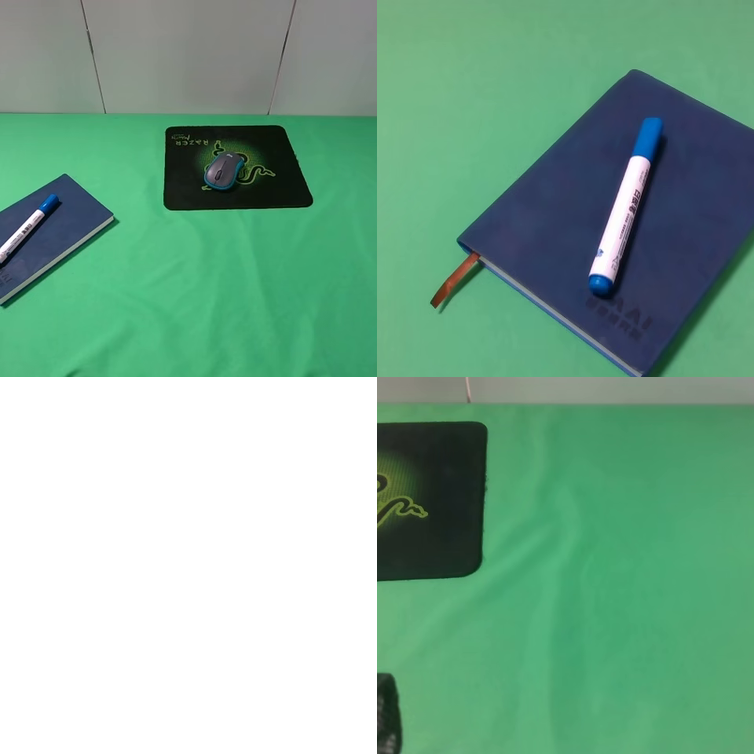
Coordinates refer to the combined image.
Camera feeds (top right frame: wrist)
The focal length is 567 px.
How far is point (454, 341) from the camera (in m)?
0.362
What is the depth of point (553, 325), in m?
0.367
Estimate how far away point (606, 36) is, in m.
0.511
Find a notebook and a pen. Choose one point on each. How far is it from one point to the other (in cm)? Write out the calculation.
Notebook: pixel (699, 206), depth ≈ 40.2 cm
Pen: pixel (627, 204), depth ≈ 38.3 cm
Offset across the image ≈ 5.3 cm
Depth offset = 40.2 - 38.3 = 1.9 cm
Straight-line distance = √(offset across the image² + depth offset²) = √(5.3² + 1.9²) = 5.6 cm
